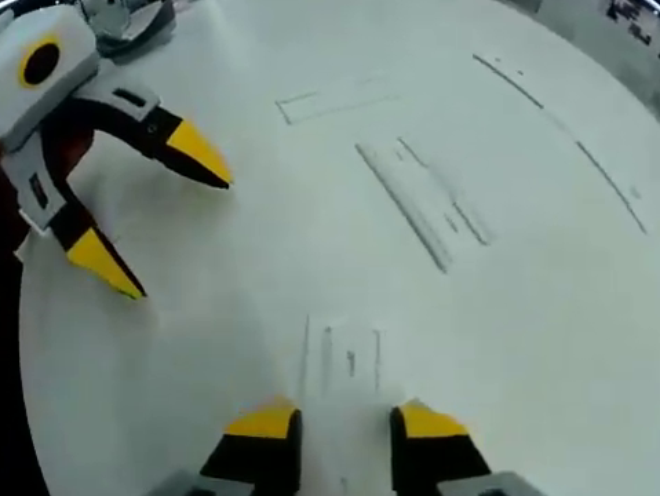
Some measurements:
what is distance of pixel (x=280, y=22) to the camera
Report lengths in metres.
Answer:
Approx. 0.355 metres.
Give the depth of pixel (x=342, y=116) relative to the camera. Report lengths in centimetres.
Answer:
Approx. 21.3 centimetres.
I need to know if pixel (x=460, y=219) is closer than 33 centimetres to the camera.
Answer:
Yes.
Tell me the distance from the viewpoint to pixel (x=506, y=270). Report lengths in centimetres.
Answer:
Approx. 14.7 centimetres.
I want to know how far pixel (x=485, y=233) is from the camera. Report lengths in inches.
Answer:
Approx. 6.2 inches.
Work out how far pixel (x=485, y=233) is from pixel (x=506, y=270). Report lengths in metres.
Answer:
Approx. 0.026 metres.
